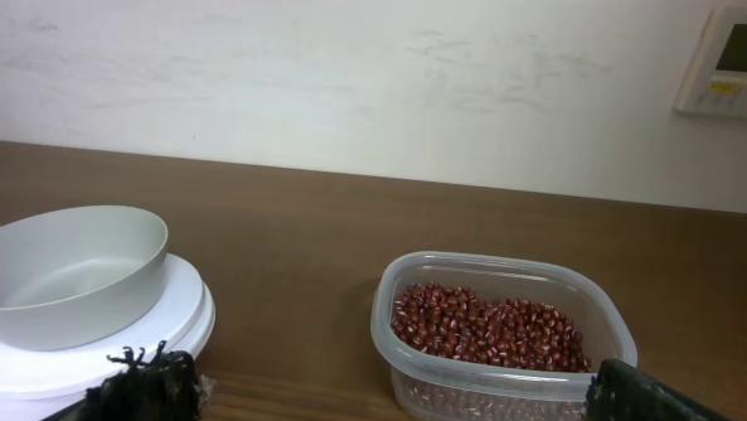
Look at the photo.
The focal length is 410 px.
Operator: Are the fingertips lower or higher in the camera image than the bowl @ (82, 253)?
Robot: In the camera image, the fingertips appear lower than the bowl @ (82, 253).
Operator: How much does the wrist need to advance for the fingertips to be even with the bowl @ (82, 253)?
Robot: About 8.0 inches along the axis.
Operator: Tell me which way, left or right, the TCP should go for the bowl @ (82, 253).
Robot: I'd say left.
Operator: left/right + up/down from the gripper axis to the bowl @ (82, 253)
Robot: Go 9.7 inches to the left and 3.1 inches down.
